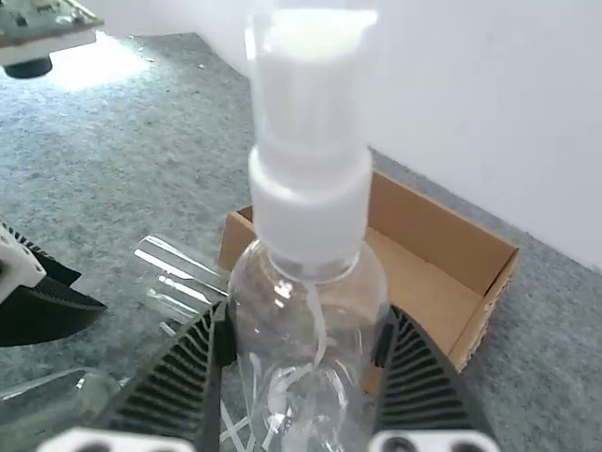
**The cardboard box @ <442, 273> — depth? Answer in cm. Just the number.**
35.5

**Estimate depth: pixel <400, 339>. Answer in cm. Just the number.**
11.0

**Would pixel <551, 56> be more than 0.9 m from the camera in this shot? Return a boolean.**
false

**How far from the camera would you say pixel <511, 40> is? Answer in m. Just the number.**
0.389

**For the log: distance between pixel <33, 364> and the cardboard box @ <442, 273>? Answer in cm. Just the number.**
28.9

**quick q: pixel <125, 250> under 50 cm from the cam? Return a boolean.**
true

